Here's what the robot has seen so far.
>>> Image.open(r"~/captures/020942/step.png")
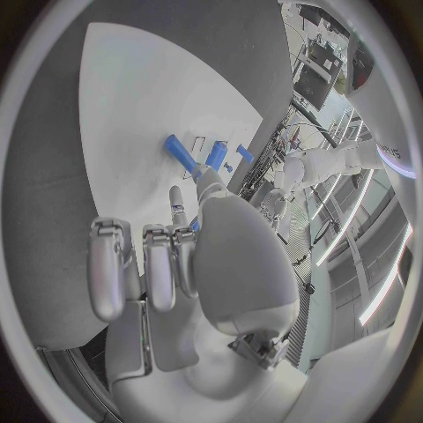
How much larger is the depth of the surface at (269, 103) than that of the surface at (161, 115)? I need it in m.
Roughly 0.174 m

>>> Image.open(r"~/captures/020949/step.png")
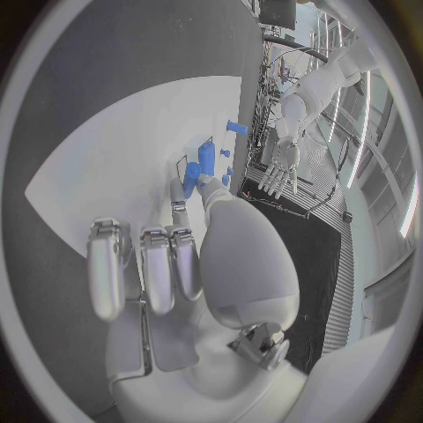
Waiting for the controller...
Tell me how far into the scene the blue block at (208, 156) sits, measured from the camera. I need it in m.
Roughly 0.156 m

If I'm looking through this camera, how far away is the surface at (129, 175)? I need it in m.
Roughly 0.091 m

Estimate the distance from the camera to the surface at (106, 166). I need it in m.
Roughly 0.069 m

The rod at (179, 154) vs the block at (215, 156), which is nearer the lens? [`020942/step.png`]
The rod

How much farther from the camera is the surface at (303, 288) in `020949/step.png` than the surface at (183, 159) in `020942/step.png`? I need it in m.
0.649 m

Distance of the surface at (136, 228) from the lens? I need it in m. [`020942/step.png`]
Roughly 0.165 m

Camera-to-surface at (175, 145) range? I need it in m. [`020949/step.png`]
Roughly 0.131 m

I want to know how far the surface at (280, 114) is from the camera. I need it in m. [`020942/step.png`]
Roughly 0.441 m

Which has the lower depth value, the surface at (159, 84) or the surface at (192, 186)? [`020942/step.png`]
The surface at (159, 84)

